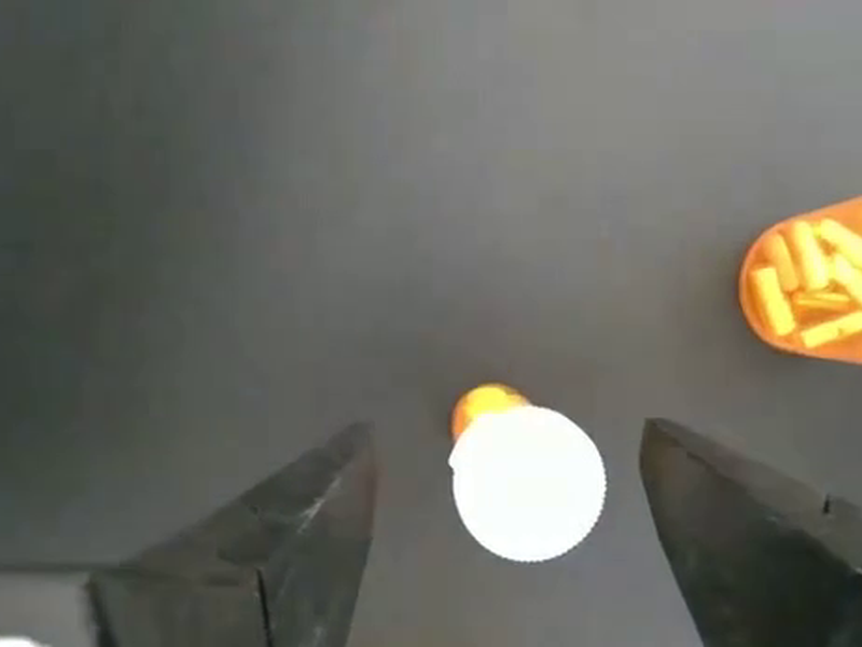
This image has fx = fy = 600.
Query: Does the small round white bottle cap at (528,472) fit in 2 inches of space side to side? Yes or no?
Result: yes
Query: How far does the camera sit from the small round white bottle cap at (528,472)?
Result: approx. 10 centimetres
